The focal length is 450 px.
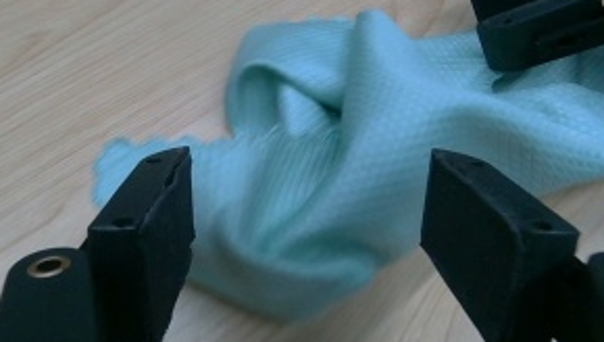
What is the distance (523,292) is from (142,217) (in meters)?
0.061

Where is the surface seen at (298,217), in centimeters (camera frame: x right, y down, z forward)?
(-0.1, 1.4, 13.9)

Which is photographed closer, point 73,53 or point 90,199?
point 90,199

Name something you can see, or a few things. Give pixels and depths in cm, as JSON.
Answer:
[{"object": "cloth", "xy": [363, 157], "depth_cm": 12.7}]

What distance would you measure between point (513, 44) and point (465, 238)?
0.395ft

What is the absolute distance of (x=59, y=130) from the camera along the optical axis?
178mm

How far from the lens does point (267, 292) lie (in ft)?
0.456

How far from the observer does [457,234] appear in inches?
3.53

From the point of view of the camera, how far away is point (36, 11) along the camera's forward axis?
8.52 inches

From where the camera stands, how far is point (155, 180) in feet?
0.277

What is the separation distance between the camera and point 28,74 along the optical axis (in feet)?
0.635

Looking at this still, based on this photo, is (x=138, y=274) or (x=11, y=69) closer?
(x=138, y=274)

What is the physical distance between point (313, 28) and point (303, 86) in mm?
32

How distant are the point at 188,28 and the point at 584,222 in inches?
7.35

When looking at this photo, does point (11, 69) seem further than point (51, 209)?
Yes

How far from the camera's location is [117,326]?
73 millimetres

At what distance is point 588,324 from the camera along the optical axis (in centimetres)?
6.6

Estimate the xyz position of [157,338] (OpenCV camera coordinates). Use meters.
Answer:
(-0.024, 0.028, 0.075)
